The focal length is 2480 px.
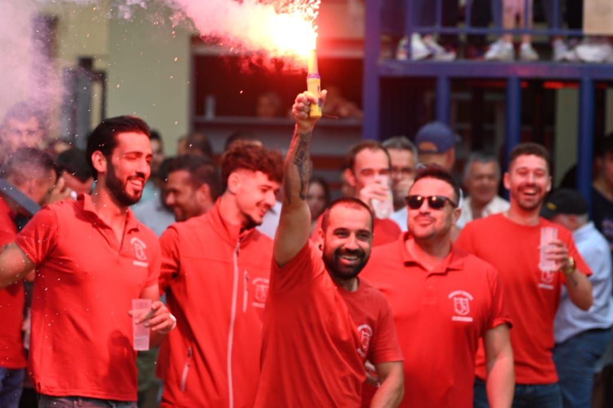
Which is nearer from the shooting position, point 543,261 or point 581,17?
point 543,261

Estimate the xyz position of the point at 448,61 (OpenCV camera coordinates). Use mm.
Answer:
(1006, -1008, 17556)

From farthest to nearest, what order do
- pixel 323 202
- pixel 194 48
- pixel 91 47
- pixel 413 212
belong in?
1. pixel 194 48
2. pixel 91 47
3. pixel 323 202
4. pixel 413 212

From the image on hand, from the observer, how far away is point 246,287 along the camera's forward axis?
11.4 meters

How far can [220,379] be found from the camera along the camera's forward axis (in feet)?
36.4

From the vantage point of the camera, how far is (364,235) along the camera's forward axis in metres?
10.3

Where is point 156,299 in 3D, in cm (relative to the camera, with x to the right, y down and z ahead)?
(-66, 42, 1091)

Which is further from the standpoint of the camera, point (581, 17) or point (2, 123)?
point (581, 17)

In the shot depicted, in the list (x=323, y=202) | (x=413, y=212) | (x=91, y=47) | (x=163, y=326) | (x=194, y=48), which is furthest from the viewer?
(x=194, y=48)

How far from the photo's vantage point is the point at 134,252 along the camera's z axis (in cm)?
1077

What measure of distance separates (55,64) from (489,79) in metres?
6.10

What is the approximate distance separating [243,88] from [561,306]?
1517 cm

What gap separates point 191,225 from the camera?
11.6 m

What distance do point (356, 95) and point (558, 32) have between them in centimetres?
1283

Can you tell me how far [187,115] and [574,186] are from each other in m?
11.6

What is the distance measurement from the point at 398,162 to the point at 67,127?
11.6ft

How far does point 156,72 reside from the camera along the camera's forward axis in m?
28.4

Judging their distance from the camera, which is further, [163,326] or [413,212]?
[413,212]

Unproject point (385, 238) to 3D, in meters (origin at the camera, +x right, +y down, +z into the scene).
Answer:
(0.42, 0.19, 13.34)

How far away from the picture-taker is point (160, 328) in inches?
393

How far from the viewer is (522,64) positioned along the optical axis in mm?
17447

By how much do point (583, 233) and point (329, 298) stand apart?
6.14 meters

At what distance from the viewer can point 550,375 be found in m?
13.0
